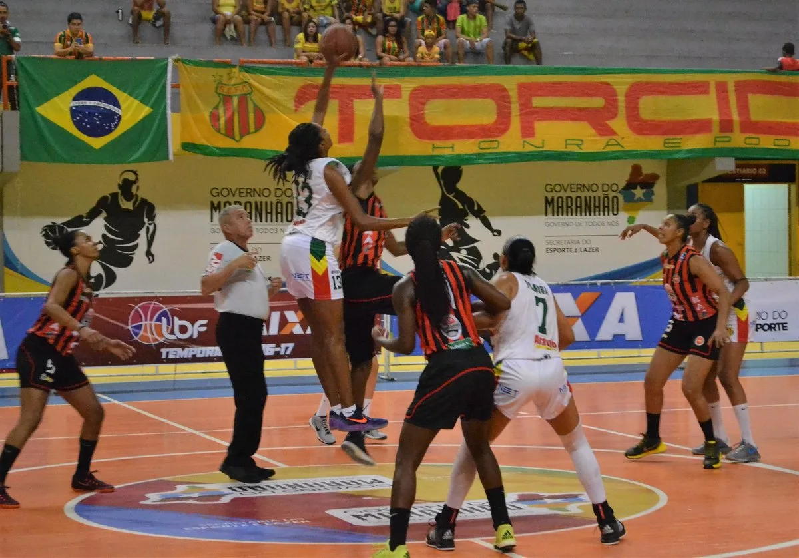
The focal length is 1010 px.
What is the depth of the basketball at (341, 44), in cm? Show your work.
Edge pixels: (319, 42), (358, 42)
Real size: about 30.1 cm
Size in the image = 358 - 319 = 39 px
Distance from the camera = focal length * real size / size in the image = 1010 * 30.1 / 39 = 779.5 cm
